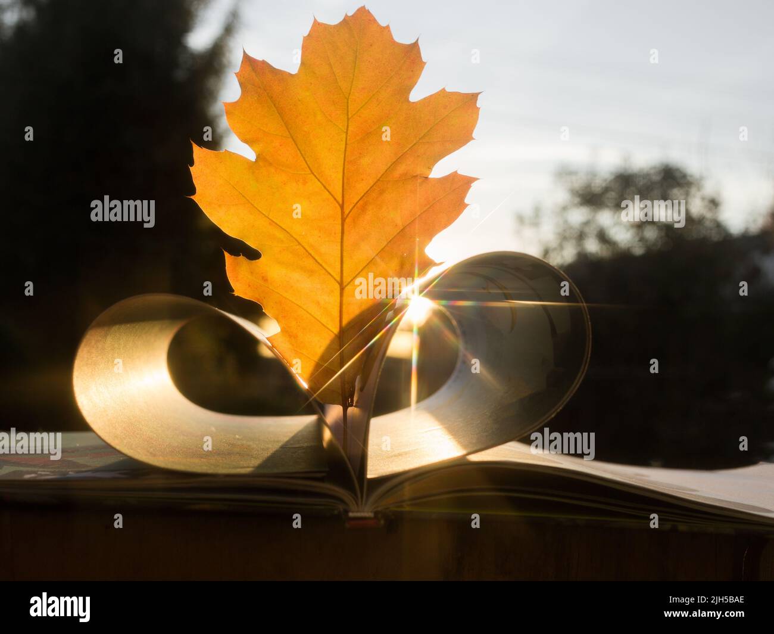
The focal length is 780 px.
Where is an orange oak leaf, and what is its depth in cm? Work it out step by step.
Position in the image: (333, 190)
Edges: (302, 379), (364, 10)
Apparent span = sqrt((364 - 302)^2 + (379 - 10)^2) = 374 px
Real span ≈ 11.0 cm
Distance from the camera = focal length * real span / apparent span = 780 * 11.0 / 374 = 22.9 cm
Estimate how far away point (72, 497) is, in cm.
20.7
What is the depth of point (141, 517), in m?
0.210
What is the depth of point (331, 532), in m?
0.212
